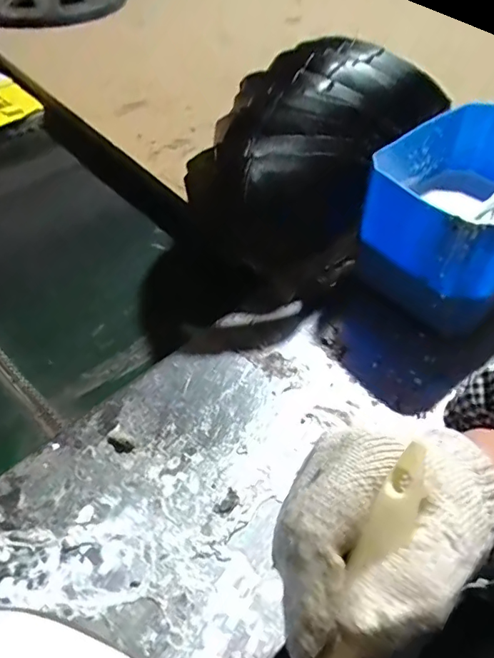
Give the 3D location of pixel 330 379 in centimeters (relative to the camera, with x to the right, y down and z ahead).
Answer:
(7.0, 4.2, 43.1)

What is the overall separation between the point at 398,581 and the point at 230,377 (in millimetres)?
274

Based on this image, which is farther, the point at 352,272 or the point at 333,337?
the point at 352,272

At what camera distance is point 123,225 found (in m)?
0.599

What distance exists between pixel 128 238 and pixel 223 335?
0.650 feet

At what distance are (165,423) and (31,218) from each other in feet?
1.212

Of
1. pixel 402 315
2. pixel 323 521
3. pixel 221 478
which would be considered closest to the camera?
pixel 323 521

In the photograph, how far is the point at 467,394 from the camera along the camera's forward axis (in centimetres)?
28.1

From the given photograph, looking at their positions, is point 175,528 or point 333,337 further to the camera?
point 333,337

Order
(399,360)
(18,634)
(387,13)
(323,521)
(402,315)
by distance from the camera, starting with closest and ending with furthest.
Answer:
1. (323,521)
2. (18,634)
3. (399,360)
4. (402,315)
5. (387,13)

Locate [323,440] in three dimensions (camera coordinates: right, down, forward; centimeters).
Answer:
(3.4, 4.9, 22.7)

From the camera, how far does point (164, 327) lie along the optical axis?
0.493m

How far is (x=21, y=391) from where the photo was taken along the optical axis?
446 mm

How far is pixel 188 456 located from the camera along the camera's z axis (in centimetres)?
38.3

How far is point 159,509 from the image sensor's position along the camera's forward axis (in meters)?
0.355

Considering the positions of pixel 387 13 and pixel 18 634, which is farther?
pixel 387 13

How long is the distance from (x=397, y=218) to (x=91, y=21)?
75.6 cm

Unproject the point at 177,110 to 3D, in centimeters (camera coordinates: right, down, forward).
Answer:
(-9.6, -30.0, 70.3)

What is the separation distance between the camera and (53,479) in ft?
1.219

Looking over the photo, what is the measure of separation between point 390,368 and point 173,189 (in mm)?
308

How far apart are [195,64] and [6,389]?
1.913 feet

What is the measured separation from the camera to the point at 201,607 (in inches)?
12.34

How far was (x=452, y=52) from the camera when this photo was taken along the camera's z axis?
1.831 feet
